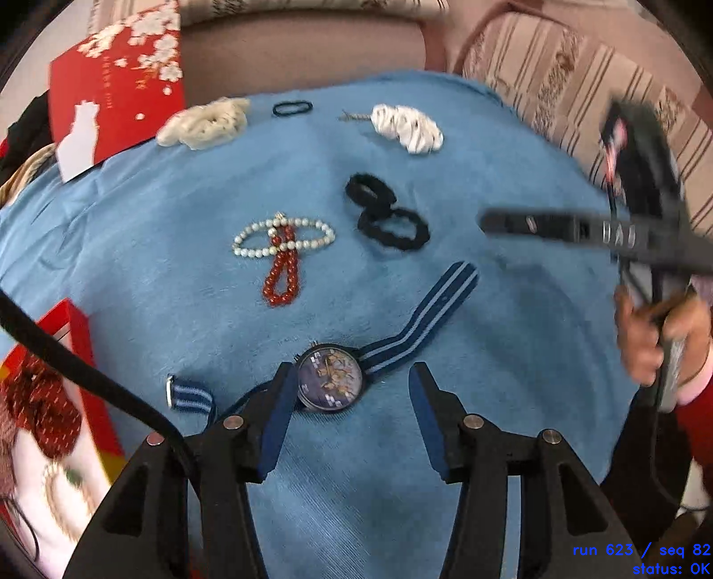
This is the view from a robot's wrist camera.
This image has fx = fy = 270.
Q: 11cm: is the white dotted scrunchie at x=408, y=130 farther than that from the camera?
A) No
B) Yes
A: B
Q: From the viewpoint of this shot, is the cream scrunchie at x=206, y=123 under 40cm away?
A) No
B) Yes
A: B
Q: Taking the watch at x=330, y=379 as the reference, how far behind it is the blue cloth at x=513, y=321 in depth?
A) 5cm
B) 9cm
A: A
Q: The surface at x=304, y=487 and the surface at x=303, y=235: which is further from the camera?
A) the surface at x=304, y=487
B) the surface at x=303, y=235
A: B
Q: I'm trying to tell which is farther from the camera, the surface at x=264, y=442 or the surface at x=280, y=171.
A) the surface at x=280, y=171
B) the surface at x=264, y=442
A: A
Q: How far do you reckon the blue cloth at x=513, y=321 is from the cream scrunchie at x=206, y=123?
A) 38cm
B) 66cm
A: A
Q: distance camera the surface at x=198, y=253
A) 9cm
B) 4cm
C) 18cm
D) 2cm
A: C
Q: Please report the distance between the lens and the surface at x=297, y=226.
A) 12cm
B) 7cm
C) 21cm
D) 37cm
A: C
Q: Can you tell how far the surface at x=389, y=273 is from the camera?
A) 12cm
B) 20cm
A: B
